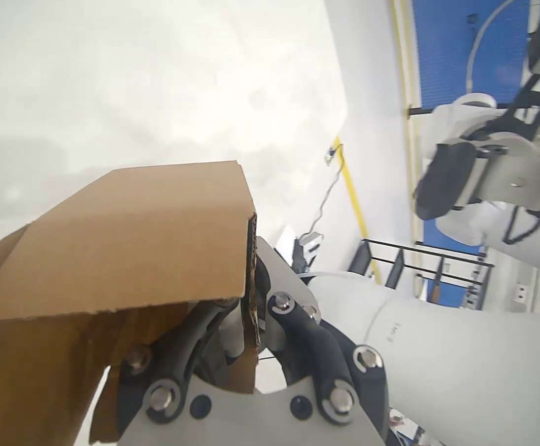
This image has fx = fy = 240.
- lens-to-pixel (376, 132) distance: 246.1cm
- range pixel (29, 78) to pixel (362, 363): 30.8cm
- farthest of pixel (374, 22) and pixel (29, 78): pixel (374, 22)
